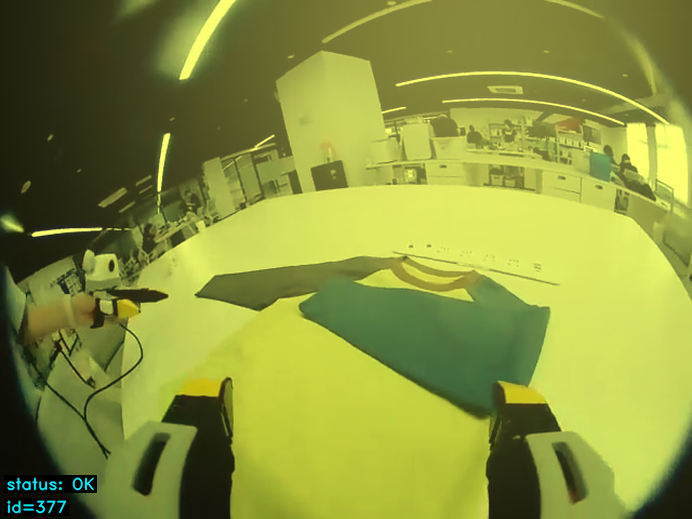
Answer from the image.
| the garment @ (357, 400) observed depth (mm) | 168 |
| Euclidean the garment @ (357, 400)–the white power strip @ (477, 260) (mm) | 281 |
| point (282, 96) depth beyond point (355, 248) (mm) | 1991 |
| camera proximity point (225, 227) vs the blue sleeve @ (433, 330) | blue sleeve @ (433, 330) |
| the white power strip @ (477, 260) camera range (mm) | 329 |
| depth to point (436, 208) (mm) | 574 |
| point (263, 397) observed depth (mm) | 186 |
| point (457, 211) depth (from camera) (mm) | 531 |
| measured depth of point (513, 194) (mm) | 601 |
